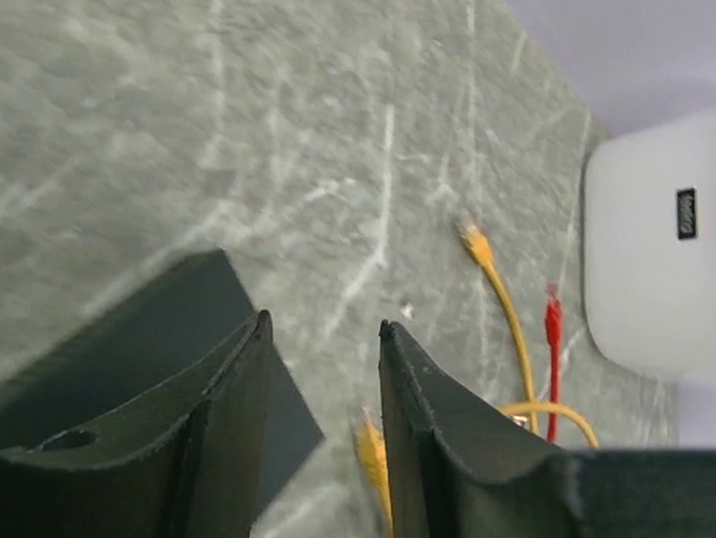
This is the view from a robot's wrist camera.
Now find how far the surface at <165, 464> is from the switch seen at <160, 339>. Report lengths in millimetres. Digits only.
155

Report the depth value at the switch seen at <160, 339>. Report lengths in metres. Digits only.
0.213

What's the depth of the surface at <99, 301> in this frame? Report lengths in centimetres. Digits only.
22.3

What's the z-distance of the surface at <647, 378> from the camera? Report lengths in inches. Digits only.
27.7

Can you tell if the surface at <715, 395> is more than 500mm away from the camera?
Yes.

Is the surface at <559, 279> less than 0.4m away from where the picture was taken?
No.

